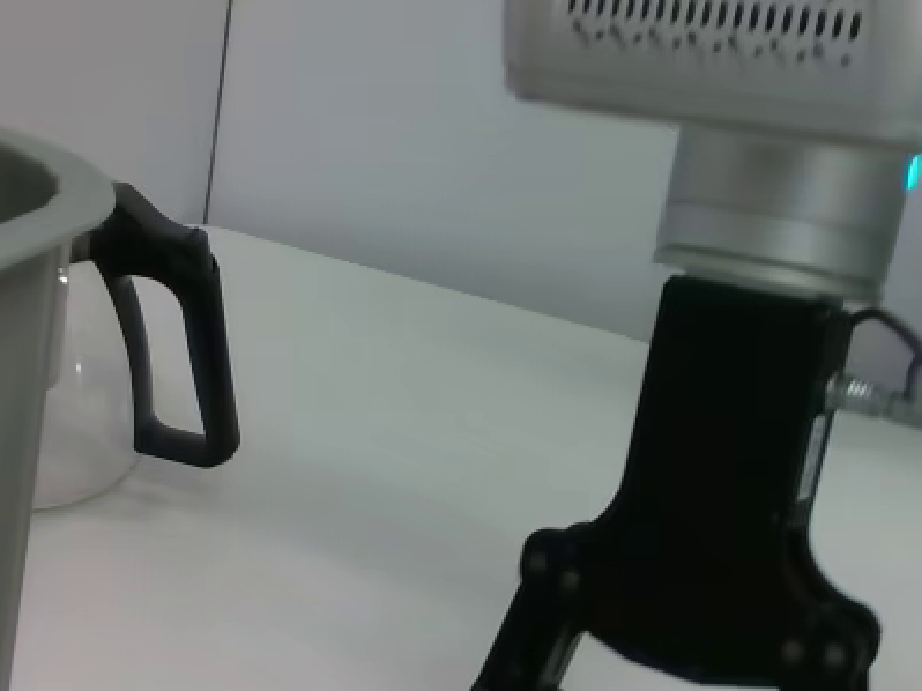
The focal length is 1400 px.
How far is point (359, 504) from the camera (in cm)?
58.6
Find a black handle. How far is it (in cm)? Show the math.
Pixel: (137, 246)
Opposite edges: (121, 184), (211, 466)
Span in pixels = √((211 − 121)² + (466 − 184)²) = 296 px
Actual span ≈ 11.4 cm
Distance = focal length × actual span / span in pixels = 1400 × 11.4 / 296 = 53.9 cm
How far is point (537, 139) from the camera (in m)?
0.874
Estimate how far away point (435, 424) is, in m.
0.677
